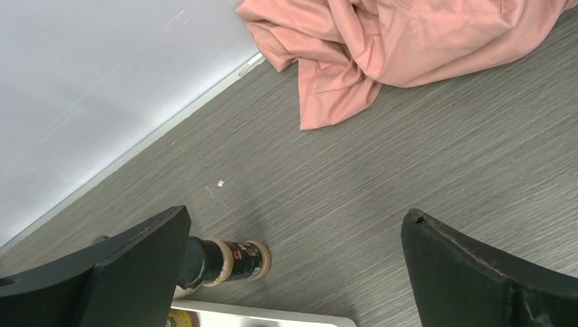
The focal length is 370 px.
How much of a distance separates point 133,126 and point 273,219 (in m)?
0.243

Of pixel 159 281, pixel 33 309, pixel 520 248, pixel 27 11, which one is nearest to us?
pixel 33 309

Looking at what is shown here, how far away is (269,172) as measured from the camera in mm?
403

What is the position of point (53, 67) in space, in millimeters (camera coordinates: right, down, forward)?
(-239, -97, 382)

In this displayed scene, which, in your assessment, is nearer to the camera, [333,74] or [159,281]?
[159,281]

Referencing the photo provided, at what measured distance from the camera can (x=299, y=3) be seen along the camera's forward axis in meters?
0.357

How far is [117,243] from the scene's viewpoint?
4.06 inches

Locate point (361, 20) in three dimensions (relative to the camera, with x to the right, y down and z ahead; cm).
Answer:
(6.6, -13.0, 33.6)

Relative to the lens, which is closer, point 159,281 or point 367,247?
point 159,281

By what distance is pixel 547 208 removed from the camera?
11.03 inches

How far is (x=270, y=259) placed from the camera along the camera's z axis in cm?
37.8

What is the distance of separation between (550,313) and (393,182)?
0.937ft

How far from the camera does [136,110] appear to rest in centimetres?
47.3

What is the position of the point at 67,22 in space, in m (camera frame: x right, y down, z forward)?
(-0.204, -0.130, 0.347)

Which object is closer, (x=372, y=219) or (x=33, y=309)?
(x=33, y=309)

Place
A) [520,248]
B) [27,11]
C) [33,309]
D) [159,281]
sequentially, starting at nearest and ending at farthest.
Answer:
1. [33,309]
2. [159,281]
3. [520,248]
4. [27,11]

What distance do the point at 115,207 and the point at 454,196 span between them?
421 millimetres

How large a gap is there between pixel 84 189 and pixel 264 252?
1.060 ft

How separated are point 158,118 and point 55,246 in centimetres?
24.7

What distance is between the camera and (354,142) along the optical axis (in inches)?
14.42

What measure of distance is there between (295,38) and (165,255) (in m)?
0.296

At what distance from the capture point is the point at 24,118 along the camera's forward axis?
0.422 metres

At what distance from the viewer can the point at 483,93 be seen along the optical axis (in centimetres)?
32.1
